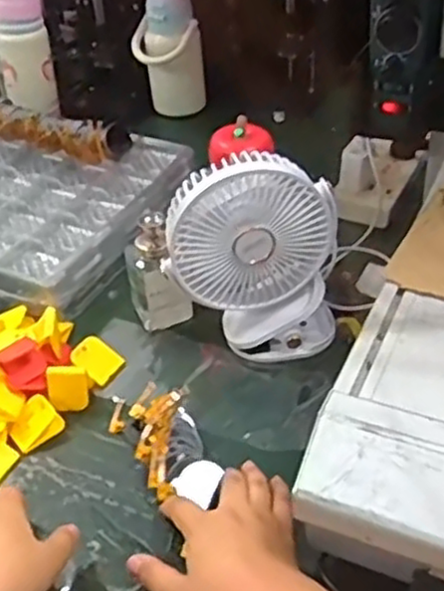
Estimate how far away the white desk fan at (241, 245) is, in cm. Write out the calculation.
Opposite edges: (255, 151), (257, 364)
True span ≈ 19.8 cm
Apparent span = √((257 − 255)² + (364 − 151)²) = 213 px
Focal length ≈ 730 px
Depth = focal length × true span / apparent span = 730 × 19.8 / 213 = 67.9 cm
